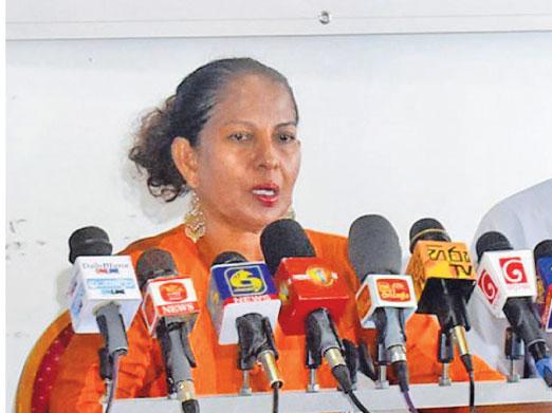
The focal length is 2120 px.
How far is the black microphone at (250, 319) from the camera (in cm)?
213.3
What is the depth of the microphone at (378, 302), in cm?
216.2
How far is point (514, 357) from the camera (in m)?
2.229
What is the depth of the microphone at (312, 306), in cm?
214.3
